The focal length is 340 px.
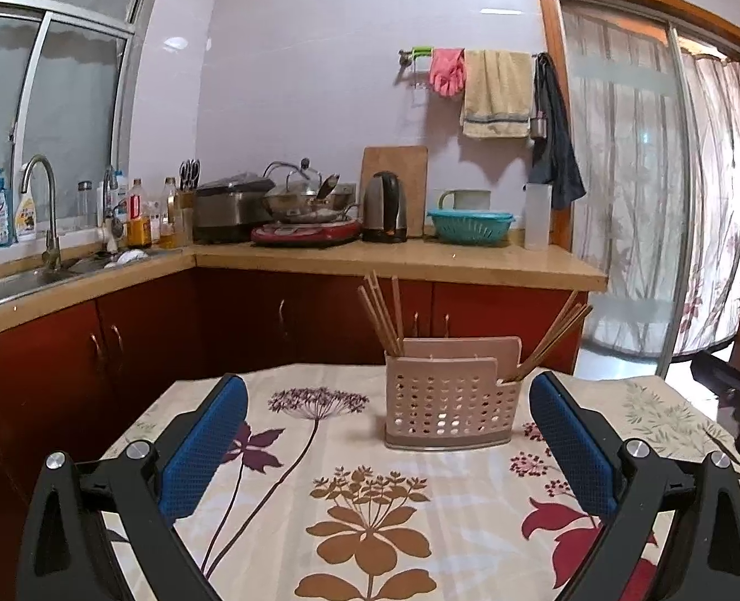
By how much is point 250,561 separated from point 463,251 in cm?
87.0

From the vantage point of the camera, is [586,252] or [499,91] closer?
[499,91]

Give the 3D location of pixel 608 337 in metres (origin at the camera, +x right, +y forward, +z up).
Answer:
(1.115, 1.332, -0.192)

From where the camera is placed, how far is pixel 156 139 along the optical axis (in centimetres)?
124.0

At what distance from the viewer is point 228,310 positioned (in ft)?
3.171

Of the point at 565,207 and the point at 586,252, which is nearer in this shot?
the point at 565,207

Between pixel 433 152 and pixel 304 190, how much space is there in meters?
0.541

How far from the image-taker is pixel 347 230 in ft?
3.457

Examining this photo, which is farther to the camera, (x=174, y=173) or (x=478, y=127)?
(x=174, y=173)

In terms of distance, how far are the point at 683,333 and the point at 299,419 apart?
5.778 feet

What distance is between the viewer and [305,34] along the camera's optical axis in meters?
1.185

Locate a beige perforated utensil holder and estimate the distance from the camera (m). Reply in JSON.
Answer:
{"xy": [449, 403], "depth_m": 0.411}

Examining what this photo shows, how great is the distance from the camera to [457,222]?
998 mm

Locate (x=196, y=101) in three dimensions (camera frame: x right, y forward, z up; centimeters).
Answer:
(-92.5, 140.4, 101.3)

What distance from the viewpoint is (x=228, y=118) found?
4.583 feet

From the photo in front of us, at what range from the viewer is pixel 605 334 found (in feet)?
4.378

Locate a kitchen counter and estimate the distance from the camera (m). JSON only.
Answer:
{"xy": [390, 256], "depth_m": 0.841}

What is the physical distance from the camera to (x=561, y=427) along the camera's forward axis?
0.277 feet

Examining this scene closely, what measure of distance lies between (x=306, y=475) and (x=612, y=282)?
4.926ft
